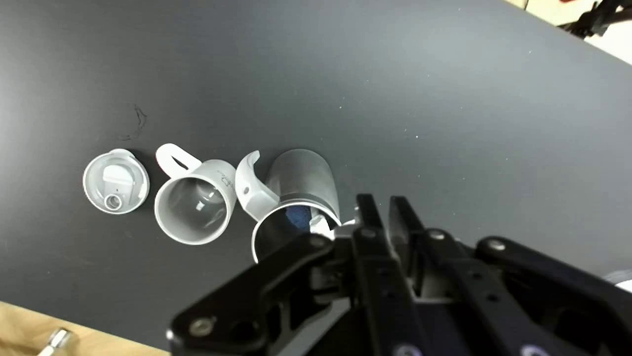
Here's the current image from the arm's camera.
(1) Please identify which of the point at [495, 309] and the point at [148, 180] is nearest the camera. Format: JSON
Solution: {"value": "point at [495, 309]"}
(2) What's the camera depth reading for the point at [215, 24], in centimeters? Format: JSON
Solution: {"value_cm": 47.9}
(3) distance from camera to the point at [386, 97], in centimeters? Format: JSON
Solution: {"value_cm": 51.6}
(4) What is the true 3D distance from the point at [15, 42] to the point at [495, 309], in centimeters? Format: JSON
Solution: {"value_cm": 62.2}
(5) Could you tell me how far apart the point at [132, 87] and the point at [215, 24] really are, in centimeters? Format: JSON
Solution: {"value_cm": 14.3}
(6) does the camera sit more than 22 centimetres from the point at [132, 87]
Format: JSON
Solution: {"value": true}
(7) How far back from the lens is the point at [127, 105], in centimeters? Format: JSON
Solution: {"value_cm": 50.1}
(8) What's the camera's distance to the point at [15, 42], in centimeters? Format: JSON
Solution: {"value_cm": 47.4}
